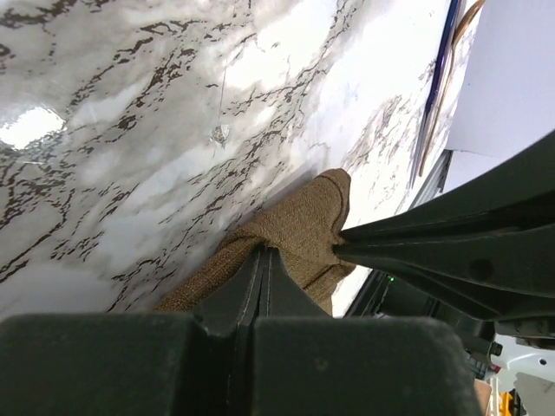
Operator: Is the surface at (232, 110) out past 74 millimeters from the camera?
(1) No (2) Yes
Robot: (2) Yes
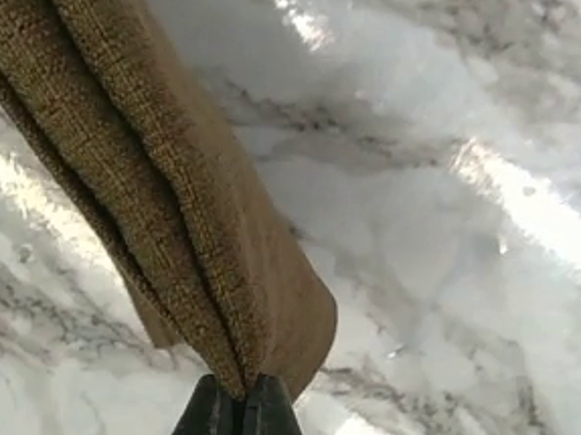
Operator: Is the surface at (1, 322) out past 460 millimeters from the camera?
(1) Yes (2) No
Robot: (2) No
